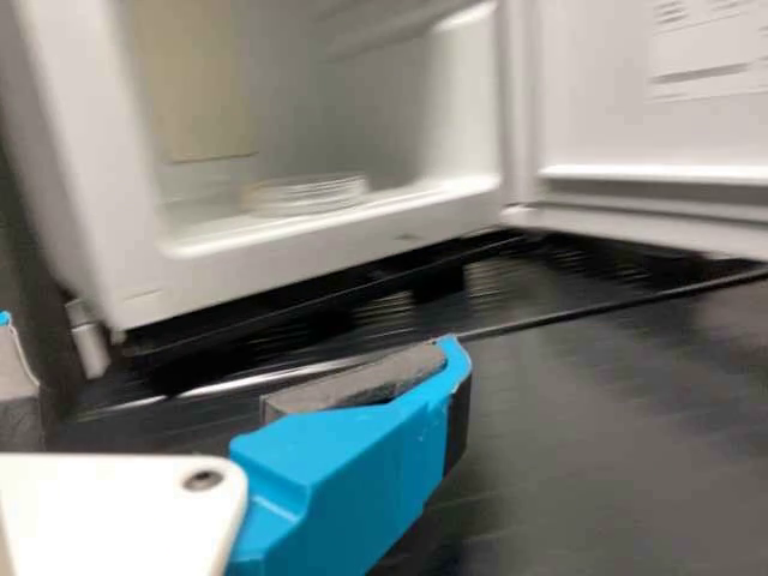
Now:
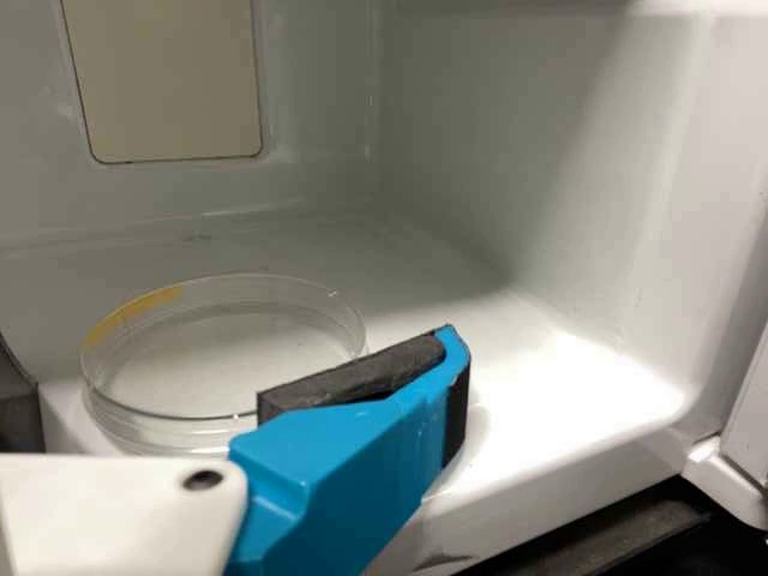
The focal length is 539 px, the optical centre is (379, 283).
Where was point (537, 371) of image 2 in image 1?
[430, 188]
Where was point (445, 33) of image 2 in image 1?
[353, 64]
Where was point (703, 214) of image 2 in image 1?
[476, 96]
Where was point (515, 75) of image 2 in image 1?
[392, 71]
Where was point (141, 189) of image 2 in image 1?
[191, 177]
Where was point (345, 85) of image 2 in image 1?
[299, 109]
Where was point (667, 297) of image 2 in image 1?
[475, 138]
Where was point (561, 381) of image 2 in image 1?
[441, 187]
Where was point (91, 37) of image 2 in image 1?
[160, 91]
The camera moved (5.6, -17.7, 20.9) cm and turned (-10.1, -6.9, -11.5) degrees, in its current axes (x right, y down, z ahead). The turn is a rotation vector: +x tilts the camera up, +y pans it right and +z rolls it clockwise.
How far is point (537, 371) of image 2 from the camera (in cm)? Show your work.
In image 1: (430, 188)
Lens distortion: small
Corrected for the turn = (430, 188) rotated by (10.1, 6.9, 11.5) degrees = (530, 103)
Shift in y = 103 − 371 = -268 px
Pixels from centre = 103 − 283 = -180 px
Depth = (focal length × move down − pixels from centre × move ahead) / shift = (539 × (-17.7) − (-180) × 20.9) / (-268) = (-9540.3 − (-3762)) / (-268) = -5778.3 / (-268) = 21.6 cm
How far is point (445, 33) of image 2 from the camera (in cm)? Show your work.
In image 1: (353, 64)
Lens distortion: small
Corrected for the turn = (353, 64) rotated by (10.1, 6.9, 11.5) degrees = (477, -52)
Shift in y = -52 − 33 = -85 px
Pixels from centre = -52 − 283 = -335 px
Depth = (focal length × move down − pixels from centre × move ahead) / shift = (539 × (-17.7) − (-335) × 20.9) / (-85) = (-9540.3 − (-7001.5)) / (-85) = -2538.8 / (-85) = 29.9 cm
